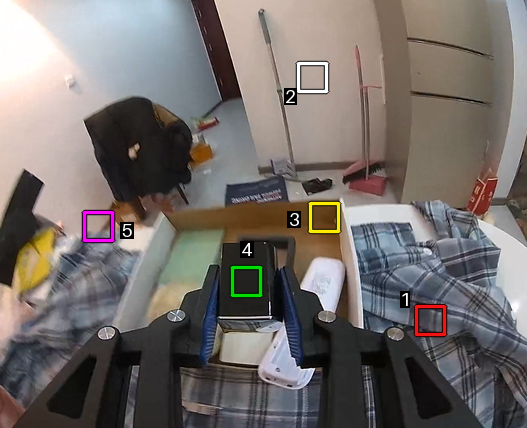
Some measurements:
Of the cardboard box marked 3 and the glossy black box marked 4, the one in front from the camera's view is the glossy black box.
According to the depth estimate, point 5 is 159.1 cm from the camera.
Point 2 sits 122.4 cm from the camera.
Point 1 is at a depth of 15.9 cm.
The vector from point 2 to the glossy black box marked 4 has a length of 144.2 cm.
